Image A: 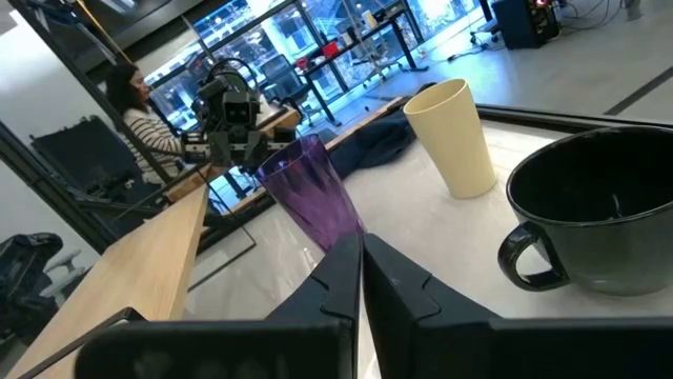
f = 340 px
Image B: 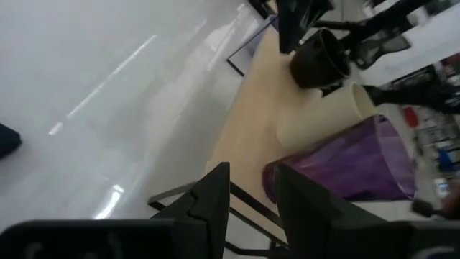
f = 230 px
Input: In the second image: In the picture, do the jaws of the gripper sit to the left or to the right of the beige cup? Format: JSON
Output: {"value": "left"}
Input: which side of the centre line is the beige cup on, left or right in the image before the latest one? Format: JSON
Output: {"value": "right"}
